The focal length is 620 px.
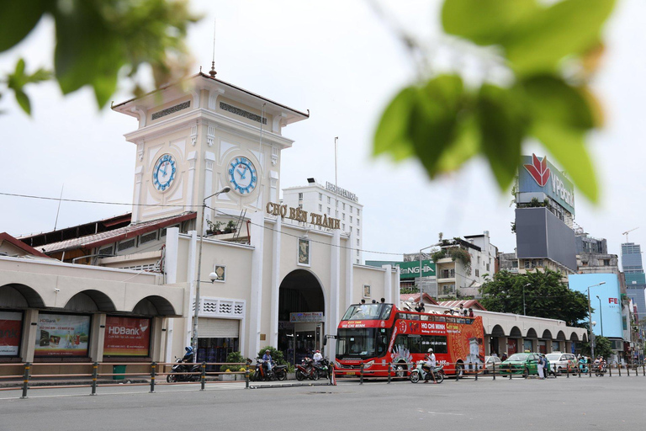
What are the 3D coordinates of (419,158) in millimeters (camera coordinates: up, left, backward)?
(76, -128, -823)

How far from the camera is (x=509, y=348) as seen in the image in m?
48.4

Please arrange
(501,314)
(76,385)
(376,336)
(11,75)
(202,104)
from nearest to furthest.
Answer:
1. (11,75)
2. (76,385)
3. (376,336)
4. (202,104)
5. (501,314)

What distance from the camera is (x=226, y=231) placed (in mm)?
31234

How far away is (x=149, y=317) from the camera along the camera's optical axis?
23906 millimetres

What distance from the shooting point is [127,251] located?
98.9 feet

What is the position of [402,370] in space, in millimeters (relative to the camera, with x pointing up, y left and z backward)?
(-6535, -3347, -26031)

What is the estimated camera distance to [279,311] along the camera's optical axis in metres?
33.3

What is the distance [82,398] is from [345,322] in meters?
13.9

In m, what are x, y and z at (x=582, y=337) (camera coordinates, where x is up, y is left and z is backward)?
(-11.21, -23.94, -57.03)

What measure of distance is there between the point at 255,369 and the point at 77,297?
7499mm

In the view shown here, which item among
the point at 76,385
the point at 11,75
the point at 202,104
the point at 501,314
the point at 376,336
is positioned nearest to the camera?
the point at 11,75

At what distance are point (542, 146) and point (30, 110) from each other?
113 cm

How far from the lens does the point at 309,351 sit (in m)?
32.8

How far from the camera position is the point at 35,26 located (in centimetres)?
80

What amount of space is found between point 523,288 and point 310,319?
28067 mm

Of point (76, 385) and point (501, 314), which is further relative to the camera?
point (501, 314)

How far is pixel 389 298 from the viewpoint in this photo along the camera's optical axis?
36.0 meters

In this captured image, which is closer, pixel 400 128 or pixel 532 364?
pixel 400 128

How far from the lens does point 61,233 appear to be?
35.7 meters

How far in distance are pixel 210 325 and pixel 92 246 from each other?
6672 millimetres

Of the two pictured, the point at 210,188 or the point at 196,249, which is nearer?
the point at 196,249

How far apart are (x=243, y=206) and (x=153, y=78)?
34364mm
